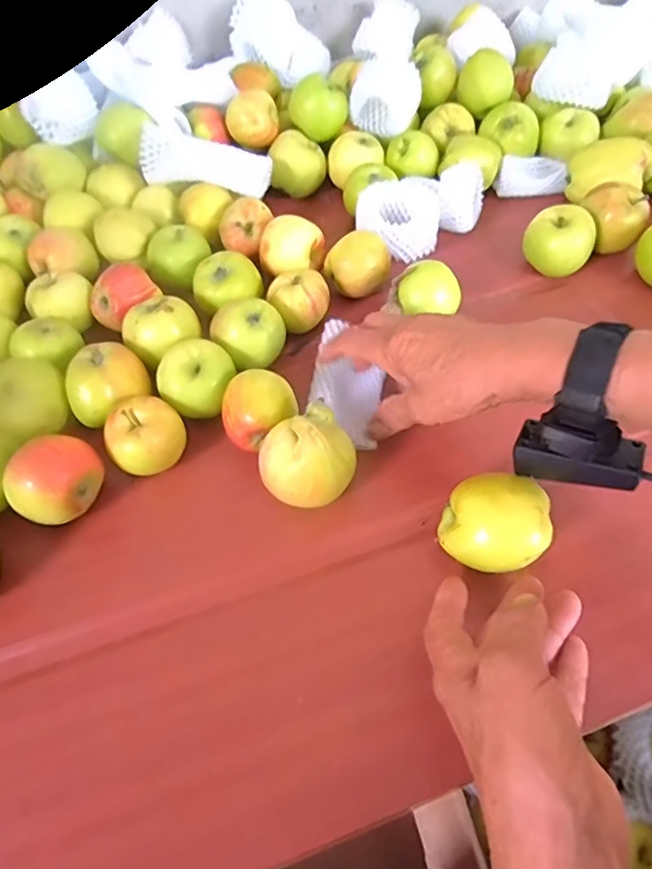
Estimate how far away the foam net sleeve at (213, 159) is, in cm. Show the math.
Endpoints: (140, 151), (271, 168)
Physical size ~ 13.4 cm
Size in the image = sqrt((271 - 140)**2 + (168 - 151)**2) = 132 px
Focal length ~ 560 px
Distance = focal length * physical size / size in the image = 560 * 13.4 / 132 = 56.8 cm
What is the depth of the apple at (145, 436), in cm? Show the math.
Endpoints: (103, 436), (187, 436)
Physical size ~ 6.3 cm
Size in the image = 187 - 103 = 84 px
Distance = focal length * physical size / size in the image = 560 * 6.3 / 84 = 42.0 cm
